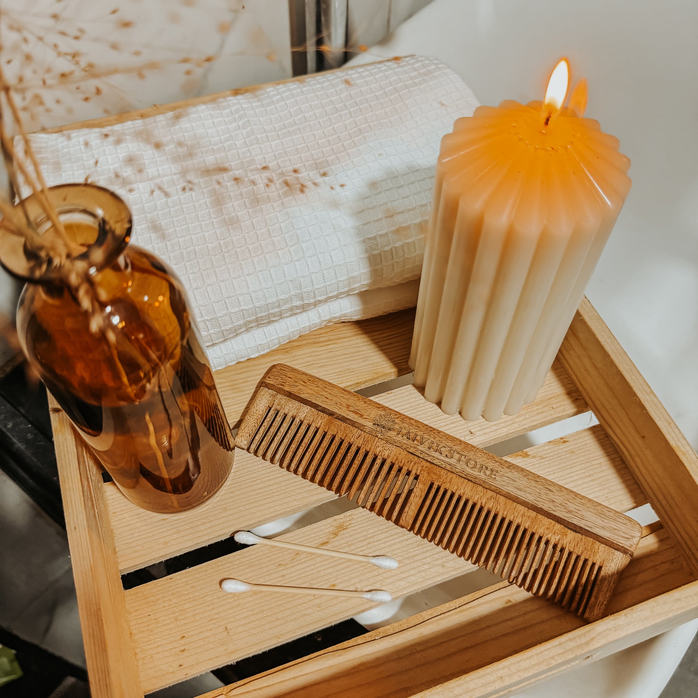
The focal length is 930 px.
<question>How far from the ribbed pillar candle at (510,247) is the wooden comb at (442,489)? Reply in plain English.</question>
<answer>The wooden comb at (442,489) and the ribbed pillar candle at (510,247) are 0.122 meters apart.</answer>
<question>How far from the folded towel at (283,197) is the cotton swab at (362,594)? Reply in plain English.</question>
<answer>The cotton swab at (362,594) and the folded towel at (283,197) are 0.190 meters apart.</answer>
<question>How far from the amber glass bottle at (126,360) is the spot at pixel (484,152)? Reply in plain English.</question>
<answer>The spot at pixel (484,152) and the amber glass bottle at (126,360) are 0.160 meters apart.</answer>
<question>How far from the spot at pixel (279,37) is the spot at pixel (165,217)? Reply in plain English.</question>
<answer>The spot at pixel (165,217) and the spot at pixel (279,37) are 0.195 meters apart.</answer>
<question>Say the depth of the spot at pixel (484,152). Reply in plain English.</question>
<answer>From the viewpoint of this photo, the spot at pixel (484,152) is 0.361 meters away.</answer>
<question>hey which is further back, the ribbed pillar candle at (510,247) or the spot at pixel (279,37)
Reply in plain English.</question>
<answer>Measured from the camera, the farther of the ribbed pillar candle at (510,247) and the spot at pixel (279,37) is the spot at pixel (279,37).</answer>
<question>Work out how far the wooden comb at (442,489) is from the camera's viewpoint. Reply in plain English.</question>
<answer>The distance from the camera to the wooden comb at (442,489) is 0.420 meters.</answer>
